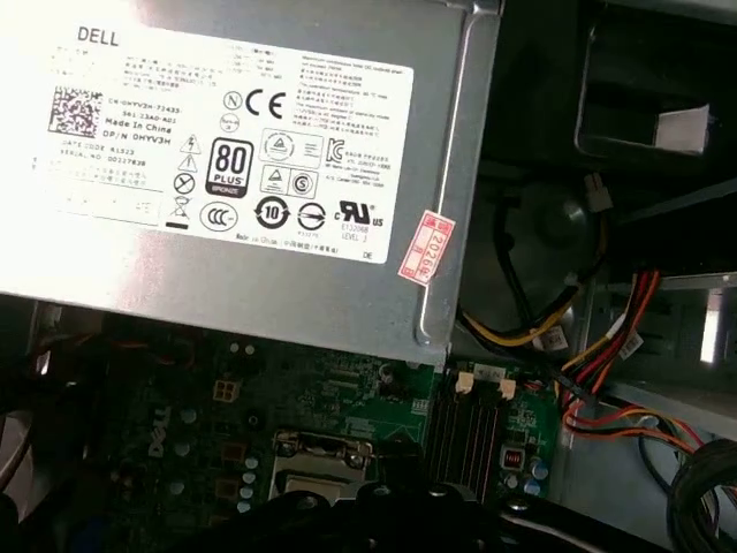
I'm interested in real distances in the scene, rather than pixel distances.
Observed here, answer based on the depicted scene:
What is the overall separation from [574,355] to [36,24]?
254mm

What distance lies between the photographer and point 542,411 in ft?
0.771

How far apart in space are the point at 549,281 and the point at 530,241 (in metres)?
0.025

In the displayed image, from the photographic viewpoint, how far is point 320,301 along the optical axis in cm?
9.4

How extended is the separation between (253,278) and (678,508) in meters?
0.213

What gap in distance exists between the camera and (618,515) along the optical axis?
25.0 centimetres

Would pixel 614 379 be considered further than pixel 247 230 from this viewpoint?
Yes

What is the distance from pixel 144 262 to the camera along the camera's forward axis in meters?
0.093

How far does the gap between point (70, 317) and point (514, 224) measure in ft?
0.733

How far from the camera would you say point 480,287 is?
0.812 ft

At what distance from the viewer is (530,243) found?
24.9 centimetres

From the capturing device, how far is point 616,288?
0.236m

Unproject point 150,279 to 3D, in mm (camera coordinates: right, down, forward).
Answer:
(-45, -1, 93)

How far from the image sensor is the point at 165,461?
0.228 meters

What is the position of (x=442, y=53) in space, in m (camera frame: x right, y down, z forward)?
(0.016, -0.049, 0.096)

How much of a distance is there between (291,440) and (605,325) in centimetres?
17.4

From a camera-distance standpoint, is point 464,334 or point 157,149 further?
point 464,334

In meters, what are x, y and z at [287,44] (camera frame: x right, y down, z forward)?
(-0.017, -0.050, 0.096)

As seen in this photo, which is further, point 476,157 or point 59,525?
point 59,525

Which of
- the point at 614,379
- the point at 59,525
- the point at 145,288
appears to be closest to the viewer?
the point at 145,288

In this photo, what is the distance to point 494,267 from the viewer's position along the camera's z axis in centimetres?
24.8

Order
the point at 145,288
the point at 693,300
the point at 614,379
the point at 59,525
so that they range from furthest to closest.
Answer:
the point at 693,300
the point at 614,379
the point at 59,525
the point at 145,288

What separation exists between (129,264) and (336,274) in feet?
0.141
